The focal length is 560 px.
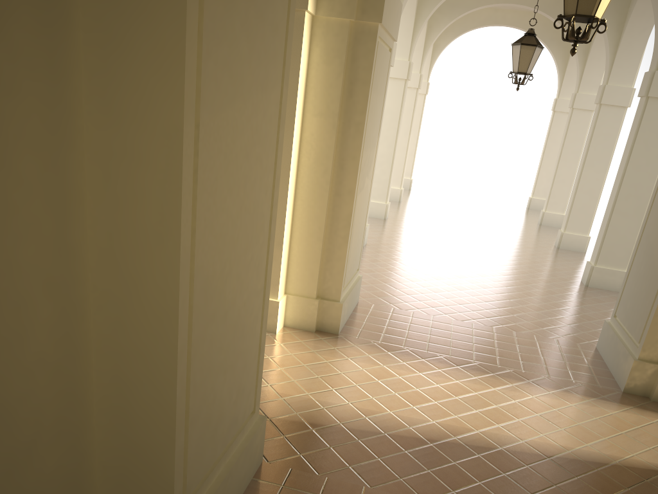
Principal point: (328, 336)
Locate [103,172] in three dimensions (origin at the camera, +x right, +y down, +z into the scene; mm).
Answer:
(-967, -707, 2416)

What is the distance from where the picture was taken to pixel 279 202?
256 inches

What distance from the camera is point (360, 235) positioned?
783 centimetres

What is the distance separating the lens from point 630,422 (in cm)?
600

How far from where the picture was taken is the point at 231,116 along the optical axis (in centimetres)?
272

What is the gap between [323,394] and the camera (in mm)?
5724

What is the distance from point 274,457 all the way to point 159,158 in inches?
113

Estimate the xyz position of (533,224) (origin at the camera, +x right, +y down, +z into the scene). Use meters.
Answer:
(6.62, -3.62, 18.20)

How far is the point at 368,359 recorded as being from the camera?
6.66m

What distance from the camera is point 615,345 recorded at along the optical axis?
7.28 m

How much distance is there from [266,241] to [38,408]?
1749 millimetres

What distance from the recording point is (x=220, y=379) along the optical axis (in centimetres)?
332

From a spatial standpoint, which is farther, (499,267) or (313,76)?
(499,267)

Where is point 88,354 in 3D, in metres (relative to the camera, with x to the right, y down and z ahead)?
(-1.17, 0.09, 2.73)

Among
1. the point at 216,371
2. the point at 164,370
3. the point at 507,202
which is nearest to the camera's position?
the point at 164,370

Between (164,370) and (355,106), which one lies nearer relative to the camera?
(164,370)

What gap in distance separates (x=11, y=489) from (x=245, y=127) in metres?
2.03

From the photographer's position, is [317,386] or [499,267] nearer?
[317,386]

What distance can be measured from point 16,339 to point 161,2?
1.41 meters

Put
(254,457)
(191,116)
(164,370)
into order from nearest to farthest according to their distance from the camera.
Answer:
(191,116), (164,370), (254,457)

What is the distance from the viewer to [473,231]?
51.1ft

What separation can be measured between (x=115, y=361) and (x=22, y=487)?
2.22 feet

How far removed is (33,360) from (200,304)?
786mm
